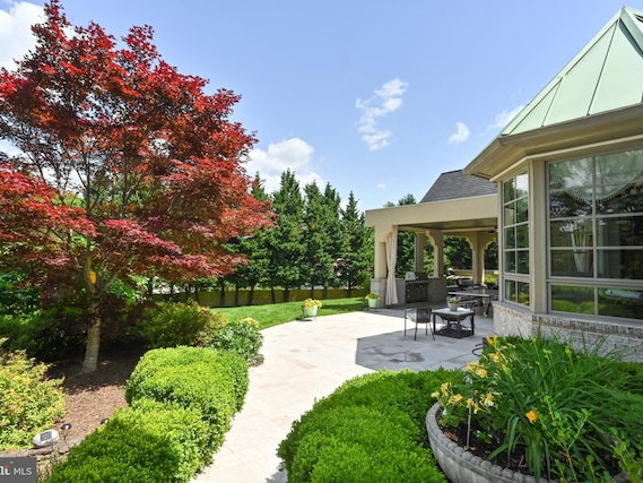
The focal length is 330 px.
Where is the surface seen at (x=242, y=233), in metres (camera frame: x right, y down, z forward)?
(-1.69, -0.17, 7.05)

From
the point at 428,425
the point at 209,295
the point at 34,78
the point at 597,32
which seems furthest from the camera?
the point at 209,295

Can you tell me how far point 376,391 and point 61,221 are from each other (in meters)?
4.45

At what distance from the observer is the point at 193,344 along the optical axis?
20.2 ft

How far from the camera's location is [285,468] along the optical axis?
9.62ft

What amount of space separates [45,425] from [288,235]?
610 inches

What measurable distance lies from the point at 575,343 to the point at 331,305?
10.9 metres

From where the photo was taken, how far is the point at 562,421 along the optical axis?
1.89 m

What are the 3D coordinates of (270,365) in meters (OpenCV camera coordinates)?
(-0.97, 2.36, 6.31)

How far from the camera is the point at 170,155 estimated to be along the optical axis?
18.5ft

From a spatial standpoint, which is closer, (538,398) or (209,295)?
(538,398)

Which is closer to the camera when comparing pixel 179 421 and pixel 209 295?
pixel 179 421

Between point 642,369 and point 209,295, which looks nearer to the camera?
point 642,369

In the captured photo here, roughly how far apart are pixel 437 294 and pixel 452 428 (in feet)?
47.7

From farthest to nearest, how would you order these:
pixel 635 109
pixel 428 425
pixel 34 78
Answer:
pixel 34 78 > pixel 635 109 > pixel 428 425

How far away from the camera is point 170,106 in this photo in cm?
529

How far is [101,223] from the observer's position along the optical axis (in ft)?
17.2

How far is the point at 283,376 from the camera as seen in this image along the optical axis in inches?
226

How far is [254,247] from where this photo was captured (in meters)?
18.0

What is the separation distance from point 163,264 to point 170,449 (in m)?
3.11

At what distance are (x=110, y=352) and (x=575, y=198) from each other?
8.57m

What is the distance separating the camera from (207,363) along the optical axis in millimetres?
4214

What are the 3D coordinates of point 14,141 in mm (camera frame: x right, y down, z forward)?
(-4685, -1514, 5026)
